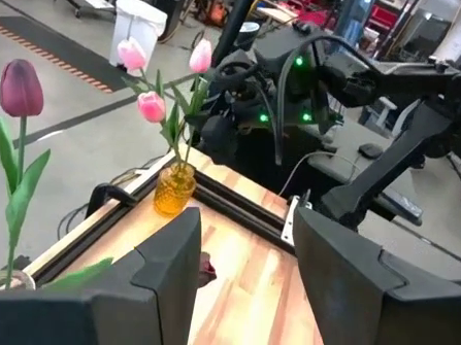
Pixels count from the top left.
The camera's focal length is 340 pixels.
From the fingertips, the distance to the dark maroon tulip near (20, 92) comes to 239mm.
